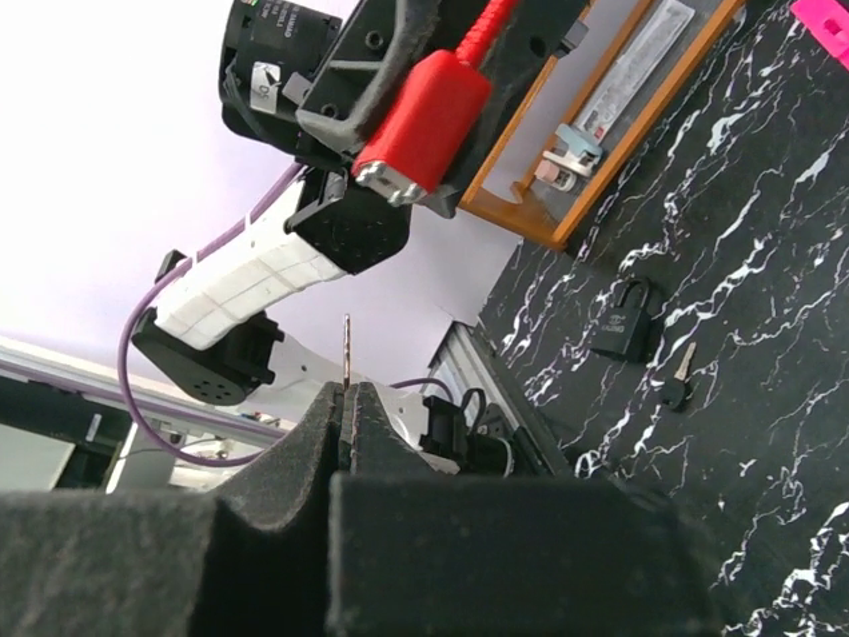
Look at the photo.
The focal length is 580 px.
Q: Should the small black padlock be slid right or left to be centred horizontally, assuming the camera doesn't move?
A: Left
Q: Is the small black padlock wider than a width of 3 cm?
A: Yes
